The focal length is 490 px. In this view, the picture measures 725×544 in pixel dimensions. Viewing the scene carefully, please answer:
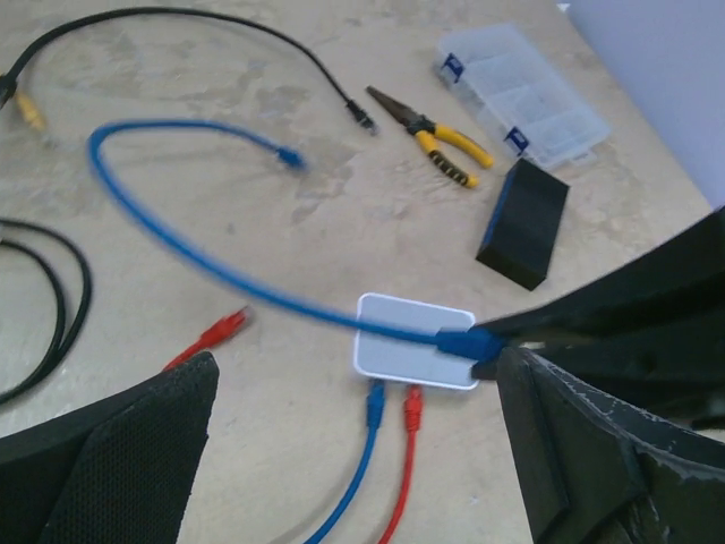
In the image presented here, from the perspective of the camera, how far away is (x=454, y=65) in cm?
56.0

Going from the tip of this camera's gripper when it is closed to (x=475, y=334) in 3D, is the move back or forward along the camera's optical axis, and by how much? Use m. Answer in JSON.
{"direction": "forward", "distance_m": 0.064}

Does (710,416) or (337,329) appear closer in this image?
(710,416)

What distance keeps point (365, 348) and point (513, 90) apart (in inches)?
14.83

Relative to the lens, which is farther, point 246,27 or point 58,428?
point 246,27

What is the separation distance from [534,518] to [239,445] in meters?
0.26

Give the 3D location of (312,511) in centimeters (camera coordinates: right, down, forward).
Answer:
(-3.4, 16.2, 32.9)

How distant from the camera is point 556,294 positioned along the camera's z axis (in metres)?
0.48

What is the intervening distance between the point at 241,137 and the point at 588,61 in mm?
568

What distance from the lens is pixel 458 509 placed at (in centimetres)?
35.6

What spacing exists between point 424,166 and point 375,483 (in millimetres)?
319

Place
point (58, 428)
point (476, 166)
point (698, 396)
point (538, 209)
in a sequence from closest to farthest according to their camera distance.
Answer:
1. point (58, 428)
2. point (698, 396)
3. point (538, 209)
4. point (476, 166)

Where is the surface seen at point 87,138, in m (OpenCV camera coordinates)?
(-0.228, -0.111, 0.418)

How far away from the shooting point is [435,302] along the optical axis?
43.8cm

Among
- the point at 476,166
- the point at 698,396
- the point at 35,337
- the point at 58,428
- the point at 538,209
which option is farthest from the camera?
the point at 476,166

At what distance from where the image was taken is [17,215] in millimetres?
371

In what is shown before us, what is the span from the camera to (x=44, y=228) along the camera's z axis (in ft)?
1.21

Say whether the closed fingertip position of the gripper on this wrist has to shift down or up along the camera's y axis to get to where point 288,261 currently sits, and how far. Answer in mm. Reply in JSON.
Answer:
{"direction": "up", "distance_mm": 35}

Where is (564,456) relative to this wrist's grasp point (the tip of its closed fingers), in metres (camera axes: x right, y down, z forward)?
(0.040, 0.012, -0.053)

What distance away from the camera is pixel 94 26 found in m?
0.48

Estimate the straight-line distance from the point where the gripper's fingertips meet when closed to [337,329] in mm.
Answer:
252

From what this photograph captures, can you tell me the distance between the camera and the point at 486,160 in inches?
20.90

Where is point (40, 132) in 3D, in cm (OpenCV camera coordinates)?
(-25.9, -11.3, 40.6)

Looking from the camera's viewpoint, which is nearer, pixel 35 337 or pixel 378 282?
pixel 35 337

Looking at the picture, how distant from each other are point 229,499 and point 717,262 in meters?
0.30

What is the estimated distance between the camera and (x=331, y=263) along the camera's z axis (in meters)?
0.43

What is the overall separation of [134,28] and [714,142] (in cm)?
73.6
